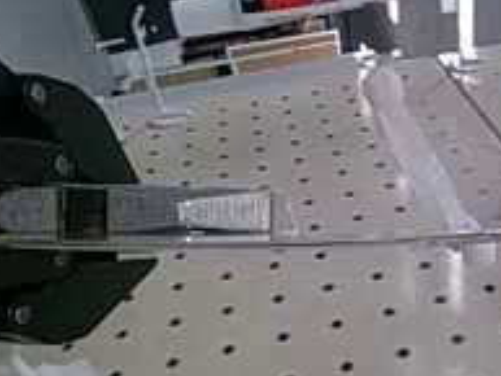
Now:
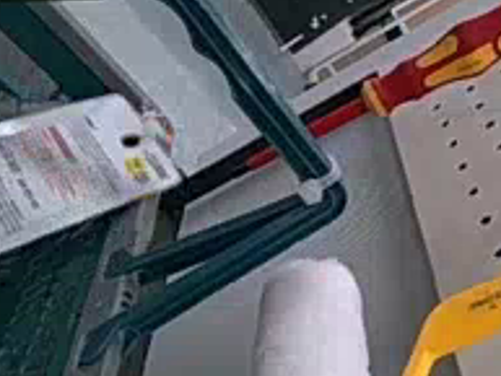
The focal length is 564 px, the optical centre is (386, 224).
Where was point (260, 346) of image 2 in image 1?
out of view
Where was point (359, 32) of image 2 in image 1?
[188, 57]
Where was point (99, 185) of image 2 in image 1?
out of view
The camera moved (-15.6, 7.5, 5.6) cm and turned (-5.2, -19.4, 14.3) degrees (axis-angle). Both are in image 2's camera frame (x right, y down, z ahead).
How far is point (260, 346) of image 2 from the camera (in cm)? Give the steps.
In image 1: out of view, so can't triangulate
Depth ≈ 20.0 cm
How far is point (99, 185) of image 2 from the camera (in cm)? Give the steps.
In image 1: out of view, so can't triangulate
Depth ≈ 29.7 cm
